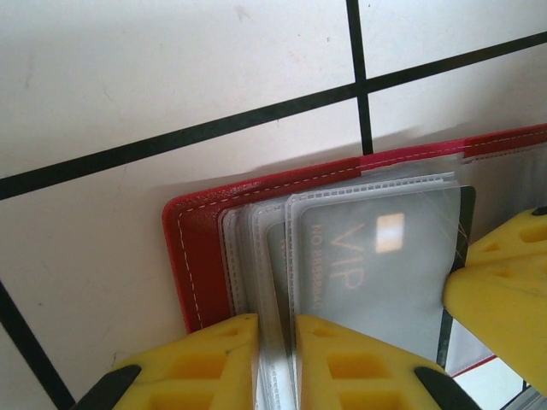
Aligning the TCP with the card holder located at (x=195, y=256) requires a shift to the left.
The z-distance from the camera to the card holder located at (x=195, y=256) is eight centimetres.
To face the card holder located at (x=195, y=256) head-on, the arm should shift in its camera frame up.
